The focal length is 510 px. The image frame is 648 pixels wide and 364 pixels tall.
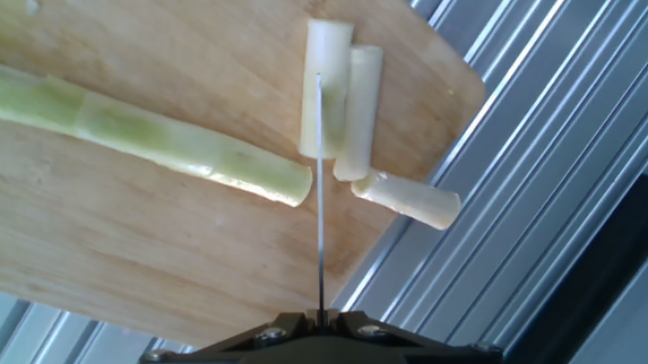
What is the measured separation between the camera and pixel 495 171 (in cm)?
38.2

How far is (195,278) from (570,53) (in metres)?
0.298

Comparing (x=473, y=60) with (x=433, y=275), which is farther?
(x=433, y=275)

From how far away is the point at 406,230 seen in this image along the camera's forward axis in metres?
0.369

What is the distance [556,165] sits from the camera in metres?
0.409

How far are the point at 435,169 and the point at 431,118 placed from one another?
0.050 meters

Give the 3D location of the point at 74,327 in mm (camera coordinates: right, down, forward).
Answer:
(-139, 81, 289)

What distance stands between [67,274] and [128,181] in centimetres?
5.8

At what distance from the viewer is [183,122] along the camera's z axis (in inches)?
9.72

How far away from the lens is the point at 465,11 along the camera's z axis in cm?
31.1

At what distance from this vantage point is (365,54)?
0.891 feet

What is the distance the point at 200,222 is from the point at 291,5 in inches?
4.88

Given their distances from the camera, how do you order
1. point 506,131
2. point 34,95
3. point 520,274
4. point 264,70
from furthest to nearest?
point 520,274
point 506,131
point 264,70
point 34,95

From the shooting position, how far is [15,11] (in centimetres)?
20.7

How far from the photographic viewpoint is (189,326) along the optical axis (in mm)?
307

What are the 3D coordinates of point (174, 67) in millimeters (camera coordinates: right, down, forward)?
(-70, -54, 242)

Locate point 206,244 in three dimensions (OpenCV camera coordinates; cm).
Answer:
(-6.6, 3.5, 28.9)

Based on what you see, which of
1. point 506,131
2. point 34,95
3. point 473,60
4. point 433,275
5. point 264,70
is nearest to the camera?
point 34,95

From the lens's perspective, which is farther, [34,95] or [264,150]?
[264,150]

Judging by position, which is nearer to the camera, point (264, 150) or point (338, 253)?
point (264, 150)

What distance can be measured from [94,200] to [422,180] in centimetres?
19.7

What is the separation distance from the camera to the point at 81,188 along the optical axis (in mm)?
247

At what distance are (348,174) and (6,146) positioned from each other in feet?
0.549
